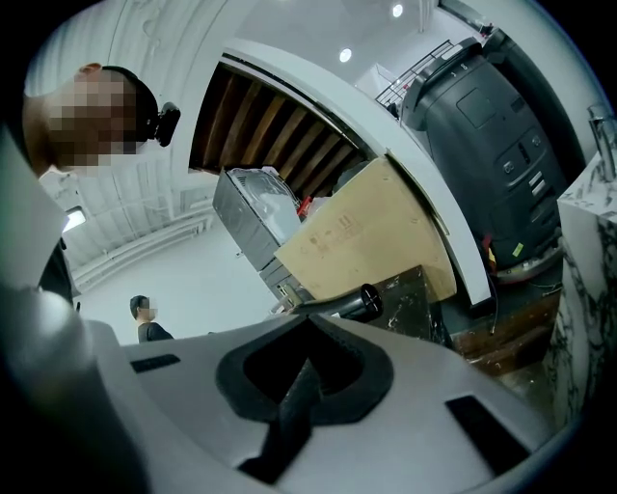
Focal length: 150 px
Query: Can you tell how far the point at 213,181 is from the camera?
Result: Looks like 72.2 inches.
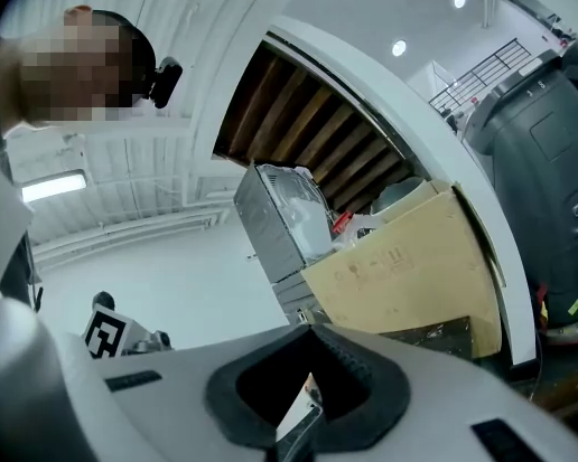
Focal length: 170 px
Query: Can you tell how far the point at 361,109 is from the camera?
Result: Looks like 53.2 inches.
